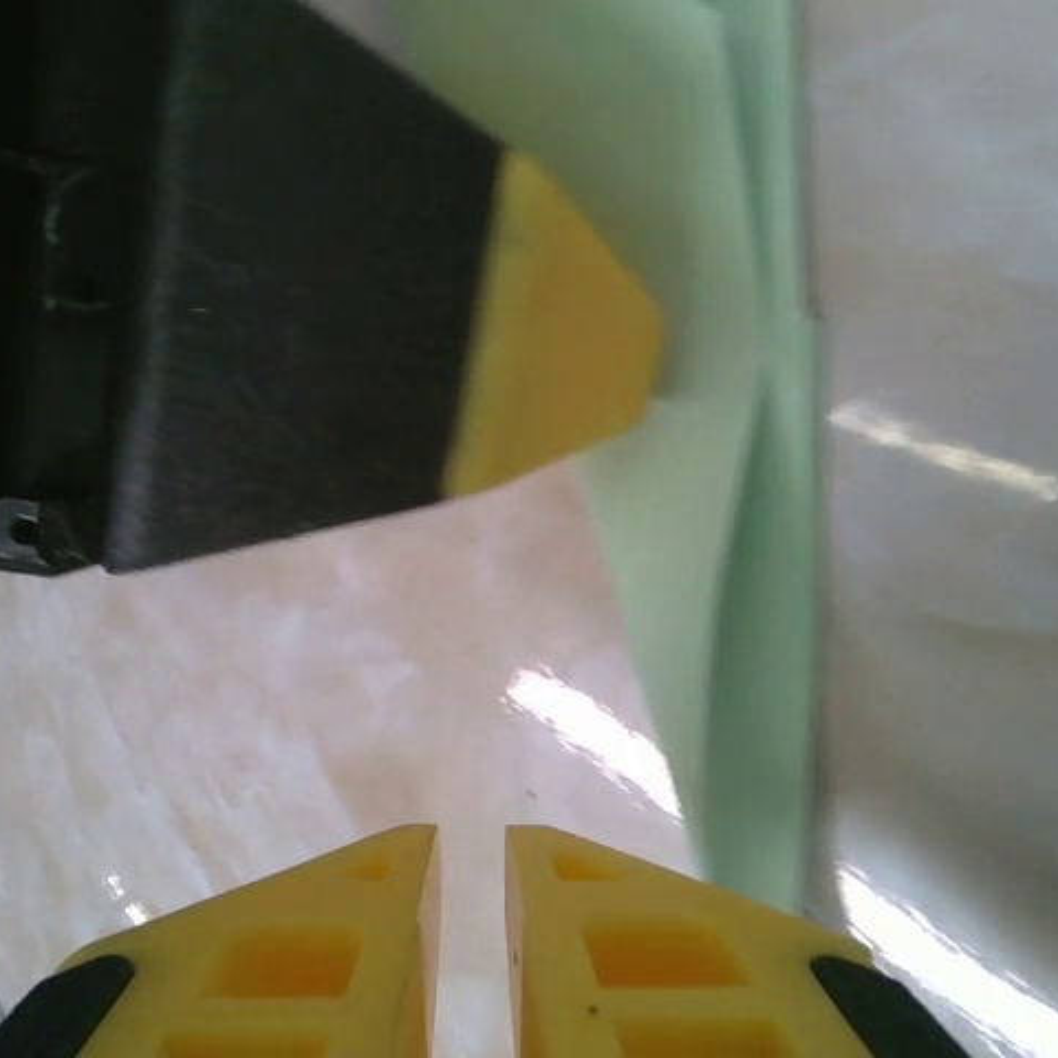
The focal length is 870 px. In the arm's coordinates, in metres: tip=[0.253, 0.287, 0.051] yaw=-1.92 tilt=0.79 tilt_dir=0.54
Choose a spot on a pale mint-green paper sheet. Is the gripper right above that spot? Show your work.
Pale mint-green paper sheet: pixel (653, 104)
Spot straight below the gripper: (651, 781)
Gap right in the image ≈ 0.004 m
Gap up in the image ≈ 0.097 m
Image right, in the arm's axes = (cos(yaw), sin(yaw)) = (cos(-1.92), sin(-1.92)) = (-0.342, -0.940)
Image up, in the arm's axes = (-sin(yaw), cos(yaw)) = (0.940, -0.342)
Move = gap right × image right + gap up × image up = 0.004 × (-0.342, -0.940) + 0.097 × (0.940, -0.342) = (0.090, -0.037) m
Target = tip + move = (0.253, 0.287) + (0.090, -0.037) = (0.343, 0.250) m
Length of the move = √(0.090² + (-0.037)²) = 0.097 m
Lined up (within 0.02 m)? 0.097 ≥ 0.02, so no
